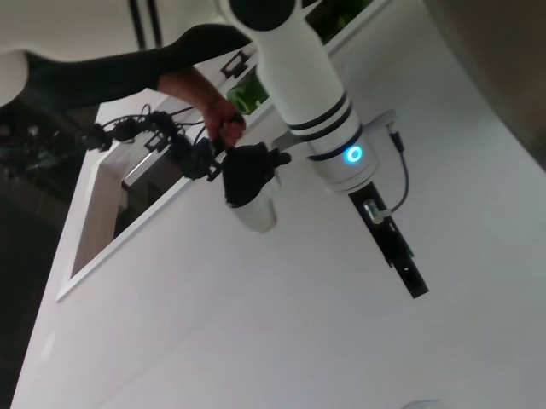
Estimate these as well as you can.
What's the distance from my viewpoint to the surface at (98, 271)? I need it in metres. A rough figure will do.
1.37 meters
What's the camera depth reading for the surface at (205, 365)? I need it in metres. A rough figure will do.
0.92 meters
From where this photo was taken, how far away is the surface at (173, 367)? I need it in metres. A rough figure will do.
0.97 meters
